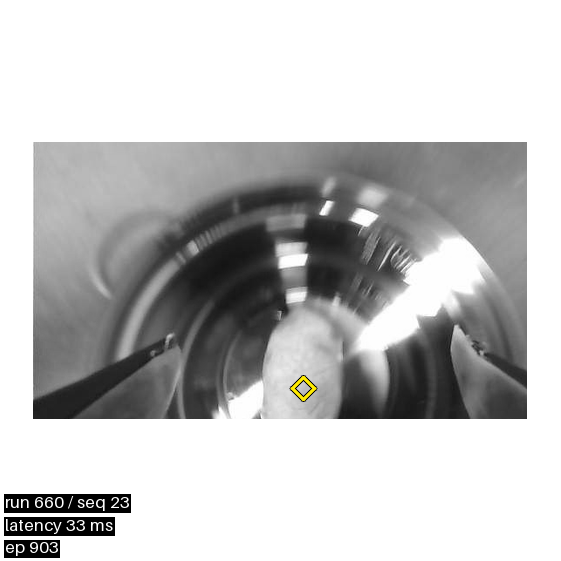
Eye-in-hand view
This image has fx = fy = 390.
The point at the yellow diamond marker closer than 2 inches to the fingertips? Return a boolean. False
